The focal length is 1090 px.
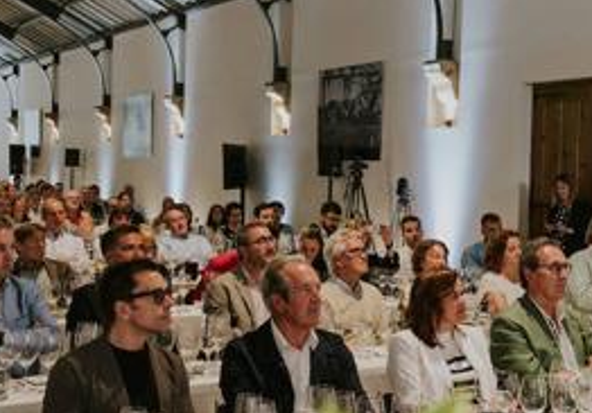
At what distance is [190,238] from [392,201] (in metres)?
3.69

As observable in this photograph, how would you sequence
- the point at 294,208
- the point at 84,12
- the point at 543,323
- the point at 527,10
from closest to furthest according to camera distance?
the point at 543,323 → the point at 527,10 → the point at 294,208 → the point at 84,12

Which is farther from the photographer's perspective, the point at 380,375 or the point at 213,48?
the point at 213,48

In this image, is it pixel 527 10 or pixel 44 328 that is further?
pixel 527 10

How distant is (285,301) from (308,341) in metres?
0.21

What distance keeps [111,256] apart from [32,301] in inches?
23.0

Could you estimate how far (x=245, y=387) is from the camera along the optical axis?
13.5 feet

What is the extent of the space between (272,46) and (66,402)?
1320 centimetres

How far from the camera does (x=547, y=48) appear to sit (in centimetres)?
1089

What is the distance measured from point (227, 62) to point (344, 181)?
4.37 m

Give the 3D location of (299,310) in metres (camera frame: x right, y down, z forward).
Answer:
(0.01, 0.39, 4.14)

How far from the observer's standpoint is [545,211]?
11082 millimetres

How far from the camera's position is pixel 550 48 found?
35.7ft

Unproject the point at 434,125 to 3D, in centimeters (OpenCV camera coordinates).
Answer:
(162, -95, 1267)

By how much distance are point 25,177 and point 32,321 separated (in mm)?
24655

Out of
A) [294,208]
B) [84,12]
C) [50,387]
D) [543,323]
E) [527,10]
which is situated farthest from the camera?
[84,12]

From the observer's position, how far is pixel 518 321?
472 centimetres

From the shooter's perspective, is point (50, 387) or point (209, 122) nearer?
point (50, 387)

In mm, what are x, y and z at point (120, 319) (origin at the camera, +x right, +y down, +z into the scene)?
(-602, 389, 3828)

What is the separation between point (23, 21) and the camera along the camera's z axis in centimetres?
2662

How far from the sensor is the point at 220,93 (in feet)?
60.3

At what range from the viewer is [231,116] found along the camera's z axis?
17.9 m

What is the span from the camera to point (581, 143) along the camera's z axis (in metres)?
10.6
